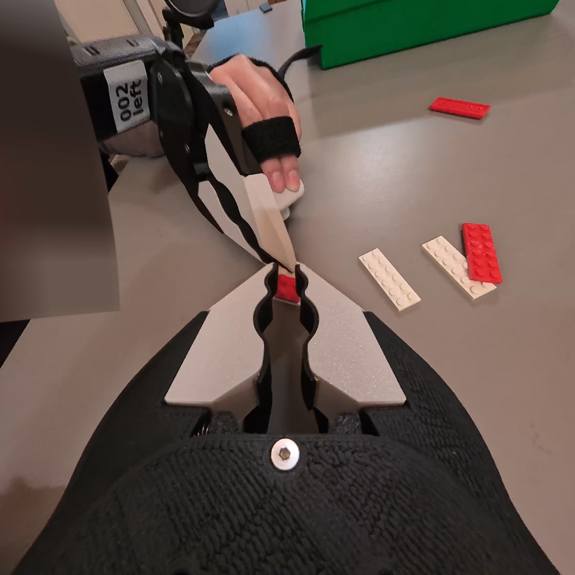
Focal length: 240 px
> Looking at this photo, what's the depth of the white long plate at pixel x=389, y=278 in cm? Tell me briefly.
The depth is 16.6 cm.
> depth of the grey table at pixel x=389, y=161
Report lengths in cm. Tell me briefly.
I'd say 22.1 cm.
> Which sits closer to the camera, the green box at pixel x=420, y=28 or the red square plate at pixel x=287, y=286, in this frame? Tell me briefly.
Pretty sure it's the red square plate.
